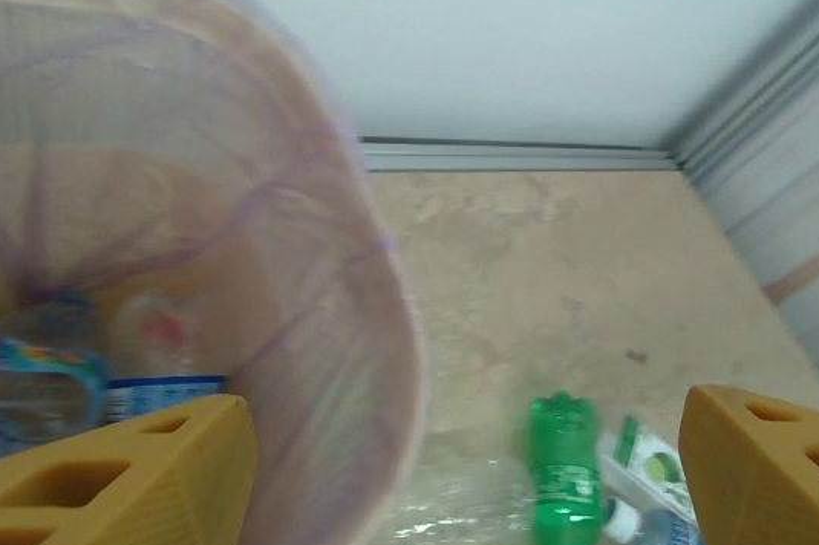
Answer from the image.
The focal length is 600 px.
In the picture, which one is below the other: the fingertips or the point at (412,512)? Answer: the point at (412,512)
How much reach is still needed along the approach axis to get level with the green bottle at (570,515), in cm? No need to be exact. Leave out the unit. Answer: 24
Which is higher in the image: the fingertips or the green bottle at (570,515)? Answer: the fingertips
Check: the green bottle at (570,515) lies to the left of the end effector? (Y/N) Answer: N
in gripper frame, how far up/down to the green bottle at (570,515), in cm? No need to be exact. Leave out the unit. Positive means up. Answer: -35
